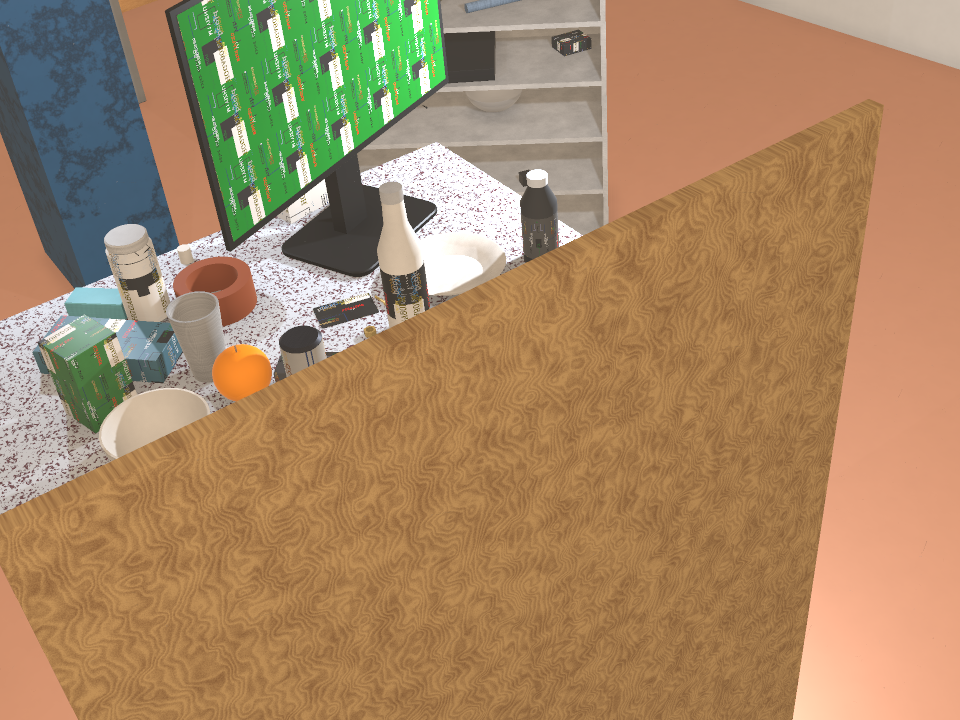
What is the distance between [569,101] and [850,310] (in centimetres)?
200.8

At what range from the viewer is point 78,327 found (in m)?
1.510

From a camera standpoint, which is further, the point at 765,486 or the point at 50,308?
the point at 50,308

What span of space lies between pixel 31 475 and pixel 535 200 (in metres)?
0.769

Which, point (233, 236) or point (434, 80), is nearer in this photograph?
point (233, 236)

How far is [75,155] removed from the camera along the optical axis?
296.6 cm

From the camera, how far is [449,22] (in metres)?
2.974

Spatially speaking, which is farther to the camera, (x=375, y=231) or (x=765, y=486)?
(x=375, y=231)

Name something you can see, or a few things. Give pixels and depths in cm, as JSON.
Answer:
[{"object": "bottle", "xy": [400, 259], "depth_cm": 153.9}, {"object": "jar", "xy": [137, 273], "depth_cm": 164.4}]

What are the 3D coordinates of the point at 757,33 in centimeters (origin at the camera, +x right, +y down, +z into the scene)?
(101.3, -119.1, 429.5)

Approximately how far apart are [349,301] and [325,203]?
284 mm

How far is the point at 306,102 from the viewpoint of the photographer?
5.414ft

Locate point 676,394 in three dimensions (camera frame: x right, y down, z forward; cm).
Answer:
(21.1, 3.7, 126.3)

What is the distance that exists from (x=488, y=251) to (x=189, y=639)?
2.934 ft

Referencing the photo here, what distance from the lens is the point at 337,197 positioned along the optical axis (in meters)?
1.802

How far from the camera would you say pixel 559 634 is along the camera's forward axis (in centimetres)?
136.2

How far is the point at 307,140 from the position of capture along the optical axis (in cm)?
167.6

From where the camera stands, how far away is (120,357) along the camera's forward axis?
1516 mm
